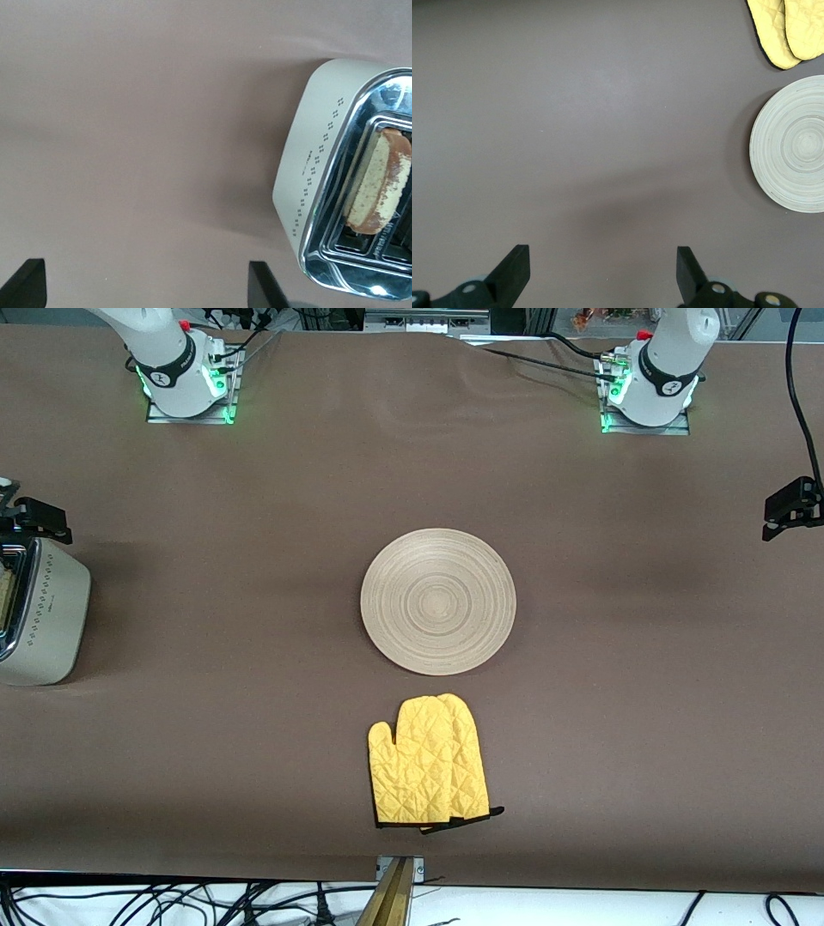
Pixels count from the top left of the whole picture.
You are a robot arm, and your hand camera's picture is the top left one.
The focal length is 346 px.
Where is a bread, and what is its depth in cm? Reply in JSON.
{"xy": [375, 182], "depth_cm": 31.3}
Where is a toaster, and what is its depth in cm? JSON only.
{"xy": [313, 178], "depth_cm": 37.6}
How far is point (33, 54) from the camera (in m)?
0.506
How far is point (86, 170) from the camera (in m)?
0.553
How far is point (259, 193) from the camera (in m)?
0.542
